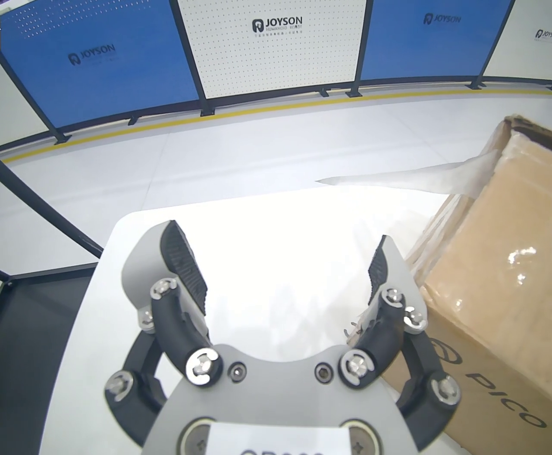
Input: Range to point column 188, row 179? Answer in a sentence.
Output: In this image, the depth of point column 188, row 179 is roughly 1.38 metres.
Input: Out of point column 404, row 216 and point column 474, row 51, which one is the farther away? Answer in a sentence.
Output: When point column 404, row 216 and point column 474, row 51 are compared by camera distance, the farther is point column 474, row 51.
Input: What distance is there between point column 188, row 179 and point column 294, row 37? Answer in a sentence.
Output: distance from point column 188, row 179 to point column 294, row 37 is roughly 1.46 metres
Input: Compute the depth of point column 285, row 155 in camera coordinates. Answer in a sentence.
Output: In this image, the depth of point column 285, row 155 is roughly 1.49 metres.
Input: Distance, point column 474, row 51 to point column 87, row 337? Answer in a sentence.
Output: Point column 474, row 51 and point column 87, row 337 sit about 3.30 metres from each other.
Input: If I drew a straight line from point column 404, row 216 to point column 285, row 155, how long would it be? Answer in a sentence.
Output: Measured point to point, point column 404, row 216 and point column 285, row 155 are 1.28 metres apart.
